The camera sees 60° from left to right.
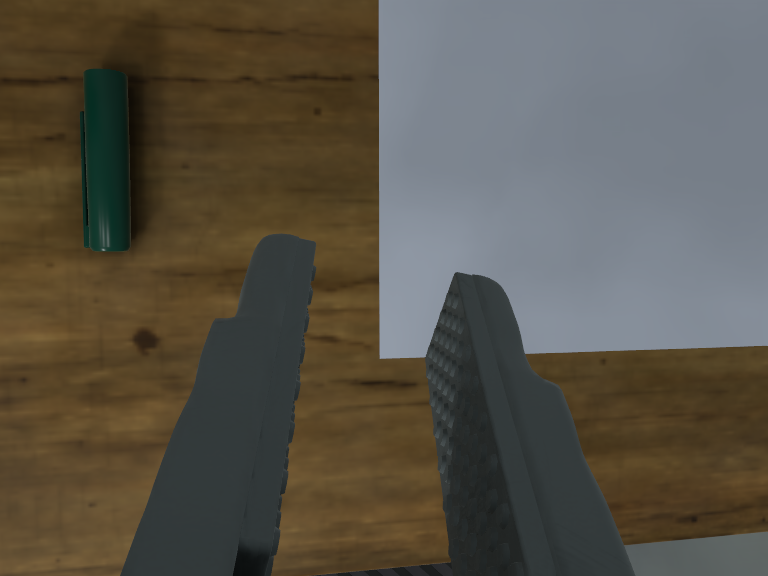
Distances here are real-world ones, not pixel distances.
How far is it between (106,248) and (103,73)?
5.0 centimetres

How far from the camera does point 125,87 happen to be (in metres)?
0.196

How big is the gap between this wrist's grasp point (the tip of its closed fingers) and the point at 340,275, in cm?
7.4

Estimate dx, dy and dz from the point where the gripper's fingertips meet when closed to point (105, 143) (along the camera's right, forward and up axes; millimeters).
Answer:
(-77, 46, 37)

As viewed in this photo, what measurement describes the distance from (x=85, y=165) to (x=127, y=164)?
0.013 m

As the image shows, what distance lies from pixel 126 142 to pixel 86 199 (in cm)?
2.1

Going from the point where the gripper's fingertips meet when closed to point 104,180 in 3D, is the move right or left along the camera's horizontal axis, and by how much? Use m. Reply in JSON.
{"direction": "left", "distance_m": 0.078}

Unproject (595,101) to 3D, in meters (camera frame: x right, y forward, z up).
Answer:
(0.073, 0.231, 0.064)

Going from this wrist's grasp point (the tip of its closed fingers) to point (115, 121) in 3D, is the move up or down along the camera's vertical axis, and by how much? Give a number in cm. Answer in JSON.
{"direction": "up", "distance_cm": 4.4}

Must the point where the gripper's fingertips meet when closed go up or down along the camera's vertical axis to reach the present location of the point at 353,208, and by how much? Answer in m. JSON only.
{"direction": "up", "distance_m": 0.022}

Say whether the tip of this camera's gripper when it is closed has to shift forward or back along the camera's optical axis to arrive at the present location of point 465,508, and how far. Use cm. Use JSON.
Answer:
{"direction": "back", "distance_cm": 5.0}

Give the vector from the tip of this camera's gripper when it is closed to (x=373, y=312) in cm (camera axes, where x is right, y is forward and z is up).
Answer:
(-0.1, 7.5, -1.2)

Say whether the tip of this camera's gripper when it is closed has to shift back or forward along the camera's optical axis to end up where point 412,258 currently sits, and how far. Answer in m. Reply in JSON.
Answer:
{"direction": "forward", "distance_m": 0.077}

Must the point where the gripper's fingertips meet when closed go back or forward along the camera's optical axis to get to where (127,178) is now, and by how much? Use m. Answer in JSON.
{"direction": "forward", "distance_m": 0.051}

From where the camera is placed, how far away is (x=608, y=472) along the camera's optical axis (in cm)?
24.1

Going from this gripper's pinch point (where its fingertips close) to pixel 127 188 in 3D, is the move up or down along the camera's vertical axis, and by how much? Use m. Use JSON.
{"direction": "up", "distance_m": 0.025}

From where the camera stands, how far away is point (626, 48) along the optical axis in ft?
0.764

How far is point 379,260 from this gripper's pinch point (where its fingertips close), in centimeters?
7.5

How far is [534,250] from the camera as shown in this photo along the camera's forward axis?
0.230 metres

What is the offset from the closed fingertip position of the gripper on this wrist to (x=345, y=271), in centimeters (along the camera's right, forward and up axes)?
(-1.0, 7.3, 0.1)
